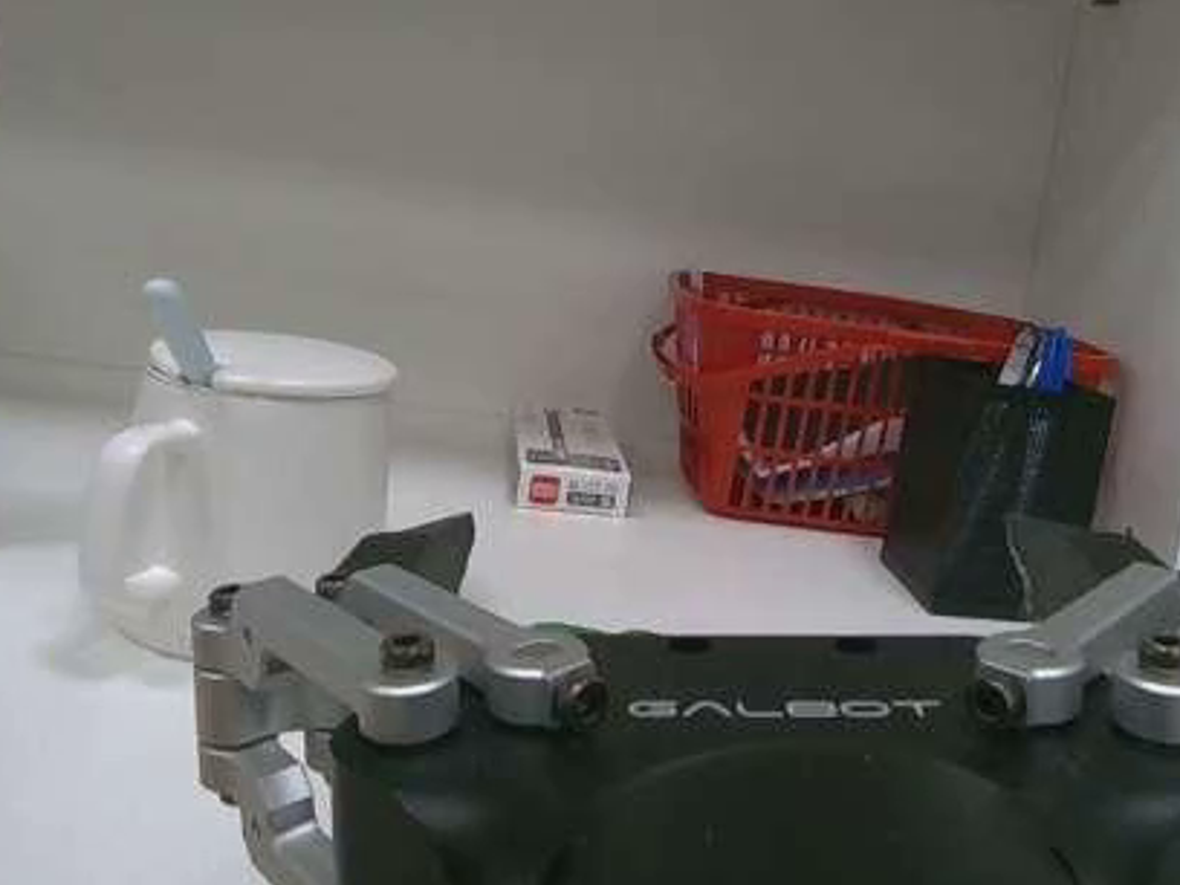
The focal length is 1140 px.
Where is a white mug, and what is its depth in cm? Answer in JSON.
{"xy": [244, 478], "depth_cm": 36.4}
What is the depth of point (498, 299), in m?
0.745
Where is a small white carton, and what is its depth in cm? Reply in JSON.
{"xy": [571, 464], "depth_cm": 58.7}
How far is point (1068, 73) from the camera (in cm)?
76.5
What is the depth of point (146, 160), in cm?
71.3
